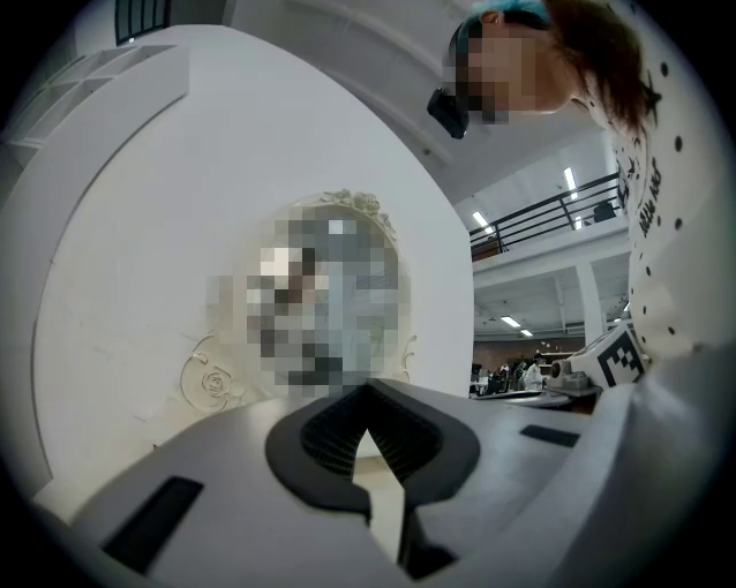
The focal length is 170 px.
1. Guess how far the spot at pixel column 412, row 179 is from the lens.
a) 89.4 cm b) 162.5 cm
a
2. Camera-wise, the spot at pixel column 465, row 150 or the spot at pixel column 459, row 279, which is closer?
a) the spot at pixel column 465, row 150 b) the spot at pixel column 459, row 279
b
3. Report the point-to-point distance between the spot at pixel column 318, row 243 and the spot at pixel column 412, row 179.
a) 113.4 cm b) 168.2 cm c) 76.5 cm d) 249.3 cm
c
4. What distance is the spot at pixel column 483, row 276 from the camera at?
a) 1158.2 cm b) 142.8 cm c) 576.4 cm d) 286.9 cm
d
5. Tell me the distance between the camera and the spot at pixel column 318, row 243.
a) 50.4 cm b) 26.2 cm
a
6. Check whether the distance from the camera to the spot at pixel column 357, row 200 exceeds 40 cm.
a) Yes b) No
a
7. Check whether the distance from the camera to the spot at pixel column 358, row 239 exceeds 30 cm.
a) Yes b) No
a
